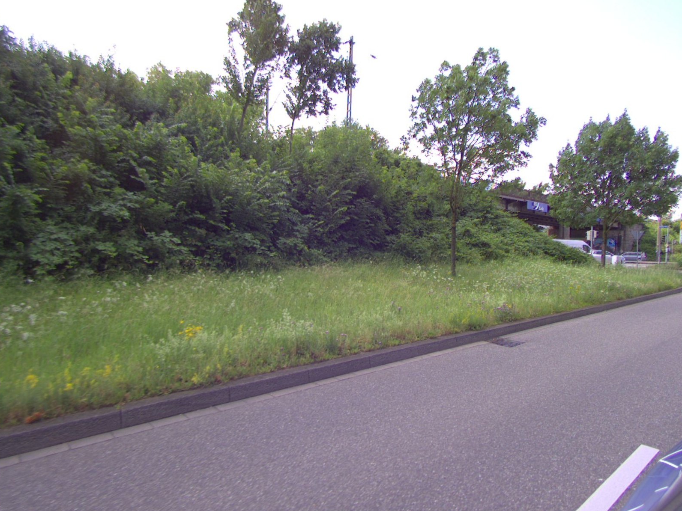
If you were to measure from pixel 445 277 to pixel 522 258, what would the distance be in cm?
938

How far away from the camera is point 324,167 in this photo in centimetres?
1409

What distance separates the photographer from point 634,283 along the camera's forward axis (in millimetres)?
14692

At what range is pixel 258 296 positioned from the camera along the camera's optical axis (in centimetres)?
860

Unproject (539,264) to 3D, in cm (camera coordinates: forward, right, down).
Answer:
(1877, 864, 36)

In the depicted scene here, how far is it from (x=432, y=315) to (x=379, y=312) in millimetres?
1000

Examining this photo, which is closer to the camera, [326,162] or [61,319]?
[61,319]

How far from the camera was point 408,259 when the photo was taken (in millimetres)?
16489

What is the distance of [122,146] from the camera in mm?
11111

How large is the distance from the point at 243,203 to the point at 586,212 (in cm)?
2099

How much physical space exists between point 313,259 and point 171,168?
4827mm

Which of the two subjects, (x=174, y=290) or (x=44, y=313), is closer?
(x=44, y=313)

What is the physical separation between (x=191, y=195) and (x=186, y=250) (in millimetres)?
1522

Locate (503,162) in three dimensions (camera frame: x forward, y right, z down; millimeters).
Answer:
(15949, 6046, -3342)

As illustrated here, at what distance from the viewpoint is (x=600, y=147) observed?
23.3 meters

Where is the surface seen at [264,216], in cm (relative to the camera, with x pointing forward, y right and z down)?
(1152, -209, -103)

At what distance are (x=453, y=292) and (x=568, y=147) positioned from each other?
19231mm

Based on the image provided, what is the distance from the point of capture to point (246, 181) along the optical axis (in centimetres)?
1252

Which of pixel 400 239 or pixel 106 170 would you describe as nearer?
pixel 106 170

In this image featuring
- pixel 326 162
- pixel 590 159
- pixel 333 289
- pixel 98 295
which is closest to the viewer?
pixel 98 295

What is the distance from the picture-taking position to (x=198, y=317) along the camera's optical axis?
6.73 m

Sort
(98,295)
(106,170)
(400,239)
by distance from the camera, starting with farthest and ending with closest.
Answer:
(400,239)
(106,170)
(98,295)

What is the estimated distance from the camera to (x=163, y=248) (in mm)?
9939
